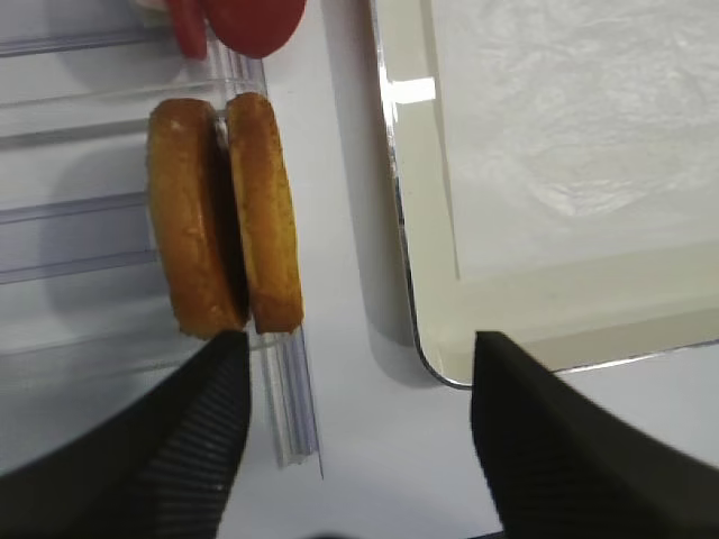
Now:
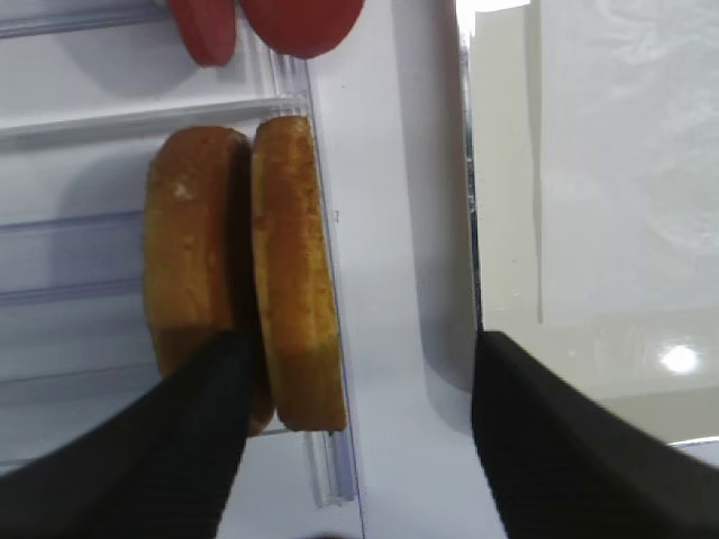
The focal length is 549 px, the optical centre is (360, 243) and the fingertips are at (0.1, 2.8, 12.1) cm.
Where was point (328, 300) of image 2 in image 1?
[286, 193]
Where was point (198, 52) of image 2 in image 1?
[183, 40]
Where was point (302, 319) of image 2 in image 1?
[269, 206]
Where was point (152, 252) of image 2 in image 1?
[155, 165]
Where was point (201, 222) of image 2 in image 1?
[192, 145]
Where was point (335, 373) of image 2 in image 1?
[293, 259]
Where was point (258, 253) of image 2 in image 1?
[235, 163]
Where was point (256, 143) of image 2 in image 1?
[228, 107]
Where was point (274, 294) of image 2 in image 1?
[248, 191]
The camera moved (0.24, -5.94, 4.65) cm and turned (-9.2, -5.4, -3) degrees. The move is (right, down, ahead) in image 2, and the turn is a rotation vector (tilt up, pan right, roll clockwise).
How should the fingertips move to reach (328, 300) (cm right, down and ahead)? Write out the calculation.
Same point in image 1: (286, 193)
Lens distortion: small
Without the rotation = (286, 193) rotated by (9.2, 5.4, 3) degrees = (342, 100)
Parallax in y = 100 - 300 = -200 px
Pixels from centre = 100 - 243 = -143 px
Depth = (focal length * move down - pixels from centre * move ahead) / parallax = (549 * (-5.94) - (-143) * 4.65) / (-200) = (-3261.06 - (-664.95)) / (-200) = -2596.11 / (-200) = 13.0 cm
Right of the camera = (x - centre x) * depth / focal length = (328 - 360) * 13.0 / 549 = -0.8 cm
Down from the camera = (y - centre y) * depth / focal length = (300 - 243) * 13.0 / 549 = 1.3 cm
Offset = (right, down, depth) - fingertips = (-0.8, 1.3, 13.0) - (0.1, 2.8, 12.1) = (-0.9, -1.5, 0.9) cm
Between the fingers? maybe
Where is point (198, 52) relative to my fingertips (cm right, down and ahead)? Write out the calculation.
Same point in image 1: (183, 40)
Lens distortion: small
Without the rotation = (183, 40) rotated by (9.2, 5.4, 3) degrees = (241, -69)
Parallax in y = -69 - 52 = -121 px
Pixels from centre = -69 - 243 = -312 px
Depth = (focal length * move down - pixels from centre * move ahead) / parallax = (549 * (-5.94) - (-312) * 4.65) / (-121) = (-3261.06 - (-1450.8)) / (-121) = -1810.26 / (-121) = 15.0 cm
Right of the camera = (x - centre x) * depth / focal length = (198 - 360) * 15.0 / 549 = -4.4 cm
Down from the camera = (y - centre y) * depth / focal length = (52 - 243) * 15.0 / 549 = -5.2 cm
Offset = (right, down, depth) - fingertips = (-4.4, -5.2, 15.0) - (0.1, 2.8, 12.1) = (-4.5, -8.0, 2.9) cm
Between the fingers? no
